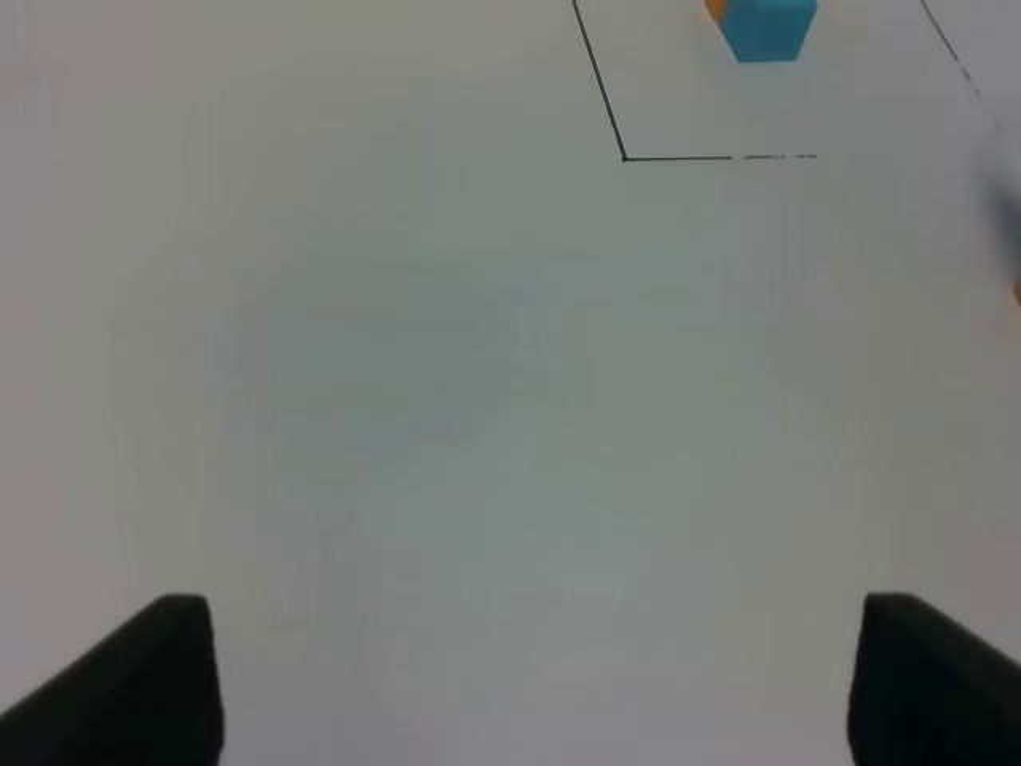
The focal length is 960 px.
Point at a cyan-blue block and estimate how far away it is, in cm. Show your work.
Location: (763, 31)
Edges: (721, 31), (806, 31)
Span in pixels = 806 - 721 = 85 px
Real span ≈ 4.9 cm
Distance = focal length × real span / span in pixels = 960 × 4.9 / 85 = 55.3 cm
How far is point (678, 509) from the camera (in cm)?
38.5
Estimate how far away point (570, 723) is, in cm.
32.7
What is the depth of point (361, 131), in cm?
49.5
